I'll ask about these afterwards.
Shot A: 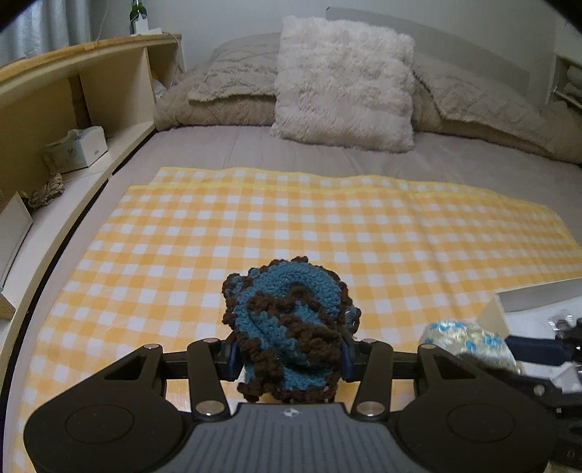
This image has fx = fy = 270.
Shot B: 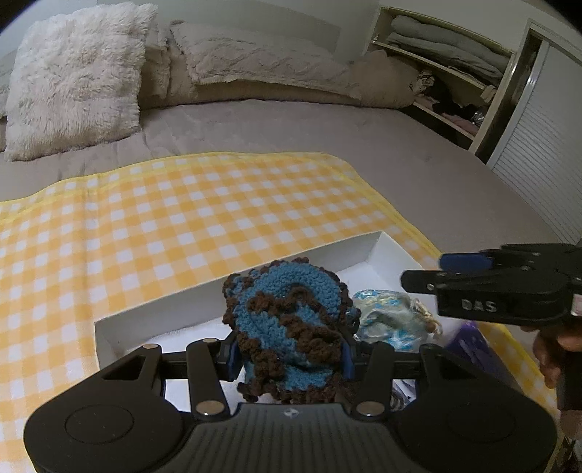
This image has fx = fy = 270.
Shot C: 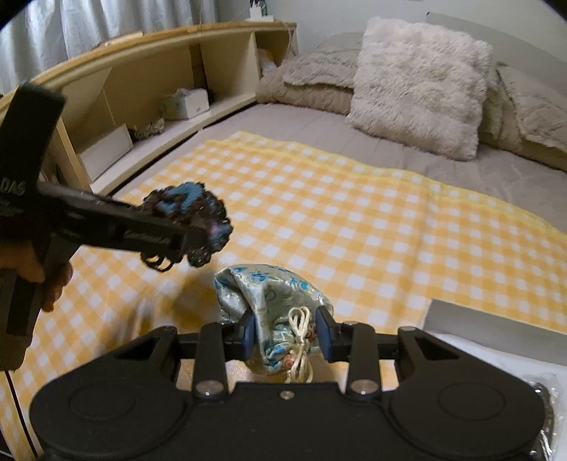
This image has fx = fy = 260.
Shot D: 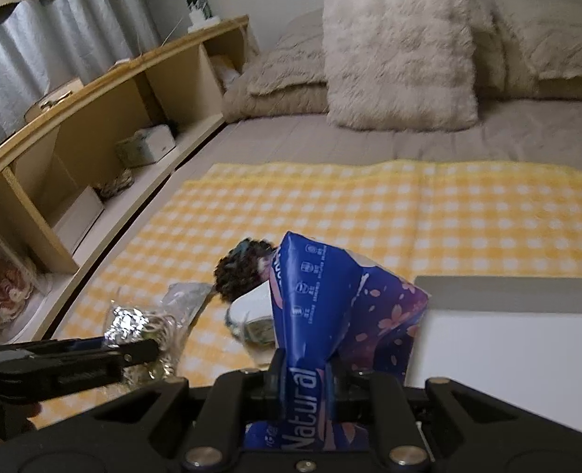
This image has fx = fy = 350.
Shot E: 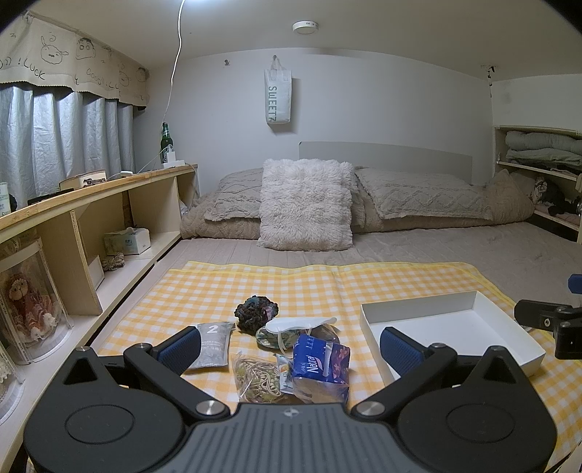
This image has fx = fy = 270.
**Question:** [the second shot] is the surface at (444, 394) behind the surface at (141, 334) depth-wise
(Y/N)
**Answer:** N.

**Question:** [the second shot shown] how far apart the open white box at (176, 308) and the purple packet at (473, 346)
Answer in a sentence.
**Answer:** Taking depth into account, the open white box at (176, 308) and the purple packet at (473, 346) are 262 millimetres apart.

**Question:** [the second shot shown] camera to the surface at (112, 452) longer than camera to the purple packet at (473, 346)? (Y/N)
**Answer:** N.

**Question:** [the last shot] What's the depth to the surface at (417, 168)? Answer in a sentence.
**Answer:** The distance between the lens and the surface at (417, 168) is 1435 millimetres.

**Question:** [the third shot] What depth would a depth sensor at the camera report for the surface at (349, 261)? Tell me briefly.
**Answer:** The depth of the surface at (349, 261) is 332 millimetres.

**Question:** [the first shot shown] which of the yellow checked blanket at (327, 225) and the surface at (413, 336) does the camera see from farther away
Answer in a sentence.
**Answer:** Comparing how far the yellow checked blanket at (327, 225) and the surface at (413, 336) are from the camera, the farther is the yellow checked blanket at (327, 225).

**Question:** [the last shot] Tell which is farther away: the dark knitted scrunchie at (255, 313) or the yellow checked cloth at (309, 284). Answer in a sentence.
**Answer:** Of the two, the dark knitted scrunchie at (255, 313) and the yellow checked cloth at (309, 284), the farther is the yellow checked cloth.

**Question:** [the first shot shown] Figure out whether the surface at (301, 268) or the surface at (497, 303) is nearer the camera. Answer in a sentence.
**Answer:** Between the surface at (497, 303) and the surface at (301, 268), the one more in the foreground is the surface at (301, 268).

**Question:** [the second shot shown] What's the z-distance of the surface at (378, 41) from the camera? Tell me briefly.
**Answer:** The surface at (378, 41) sits 1094 millimetres from the camera.

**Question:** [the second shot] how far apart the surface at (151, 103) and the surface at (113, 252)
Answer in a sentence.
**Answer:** distance from the surface at (151, 103) to the surface at (113, 252) is roughly 542 millimetres

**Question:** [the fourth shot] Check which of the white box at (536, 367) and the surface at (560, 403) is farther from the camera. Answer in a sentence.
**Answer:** When the white box at (536, 367) and the surface at (560, 403) are compared by camera distance, the farther is the white box at (536, 367).

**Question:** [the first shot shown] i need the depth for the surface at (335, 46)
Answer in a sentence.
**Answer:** The surface at (335, 46) has a depth from the camera of 486 millimetres.

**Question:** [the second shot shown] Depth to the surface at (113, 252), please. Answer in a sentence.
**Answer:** From where the picture was taken, the surface at (113, 252) is about 265 millimetres away.

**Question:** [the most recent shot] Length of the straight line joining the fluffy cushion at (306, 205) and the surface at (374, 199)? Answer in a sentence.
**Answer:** A string stretched from the fluffy cushion at (306, 205) to the surface at (374, 199) would measure 394 millimetres.

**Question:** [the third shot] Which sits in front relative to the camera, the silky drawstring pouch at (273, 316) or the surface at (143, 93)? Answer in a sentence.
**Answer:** Between the surface at (143, 93) and the silky drawstring pouch at (273, 316), the nearer to the camera turns out to be the silky drawstring pouch at (273, 316).

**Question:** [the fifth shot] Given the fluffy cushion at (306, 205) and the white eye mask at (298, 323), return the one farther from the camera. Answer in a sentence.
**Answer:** When the fluffy cushion at (306, 205) and the white eye mask at (298, 323) are compared by camera distance, the farther is the fluffy cushion.

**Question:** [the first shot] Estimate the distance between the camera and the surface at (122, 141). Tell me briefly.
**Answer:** The surface at (122, 141) is at a depth of 560 millimetres.

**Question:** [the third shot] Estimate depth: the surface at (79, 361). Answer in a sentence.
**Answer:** The range from the camera to the surface at (79, 361) is 213 millimetres.

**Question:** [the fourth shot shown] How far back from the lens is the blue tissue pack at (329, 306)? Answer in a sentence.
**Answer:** The depth of the blue tissue pack at (329, 306) is 132 millimetres.

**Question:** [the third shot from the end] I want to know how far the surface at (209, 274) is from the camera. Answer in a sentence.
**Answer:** The estimated depth of the surface at (209, 274) from the camera is 316 millimetres.

